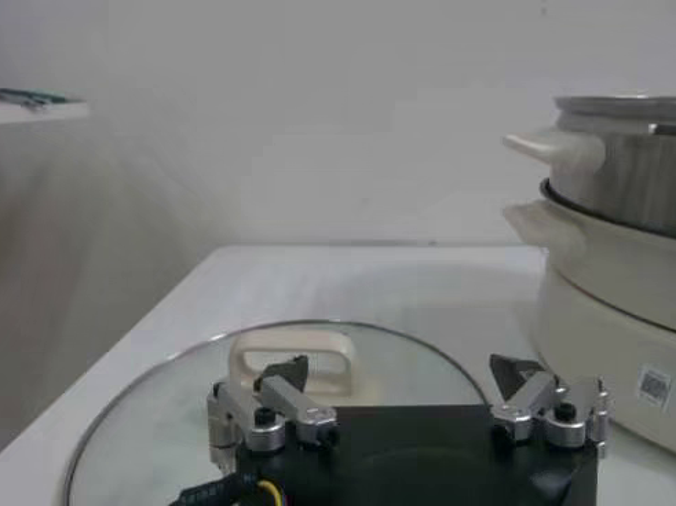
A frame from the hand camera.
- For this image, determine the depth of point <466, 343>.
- about 42.1 centimetres
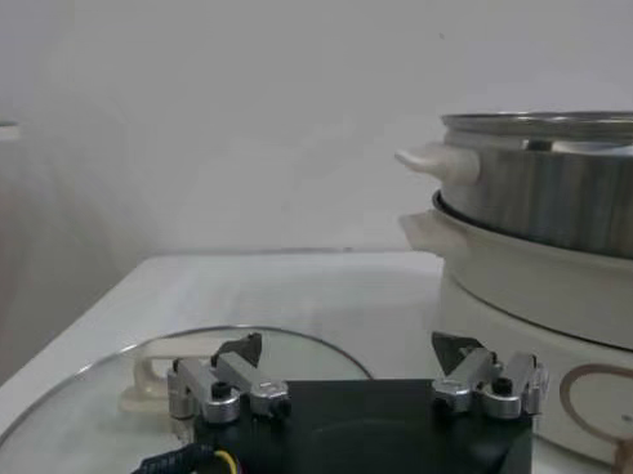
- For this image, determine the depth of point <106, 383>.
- about 36.9 centimetres
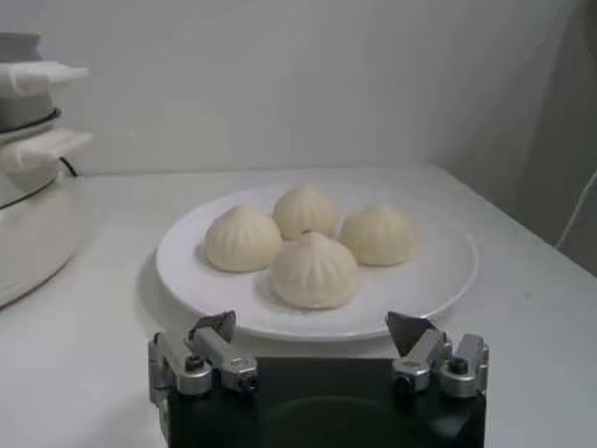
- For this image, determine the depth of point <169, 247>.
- about 40.9 centimetres
